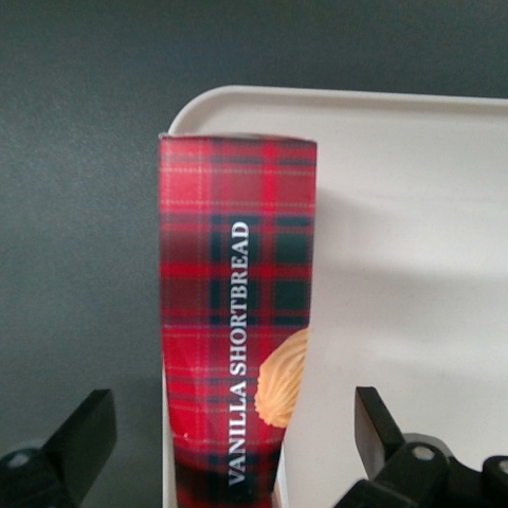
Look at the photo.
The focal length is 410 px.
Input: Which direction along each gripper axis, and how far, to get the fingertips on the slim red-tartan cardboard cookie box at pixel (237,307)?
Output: 0.5 centimeters to the right; 4.8 centimeters up; 4.5 centimeters back
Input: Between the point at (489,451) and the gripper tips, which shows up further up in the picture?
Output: the gripper tips
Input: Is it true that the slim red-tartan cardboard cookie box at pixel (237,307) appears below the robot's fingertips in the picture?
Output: no
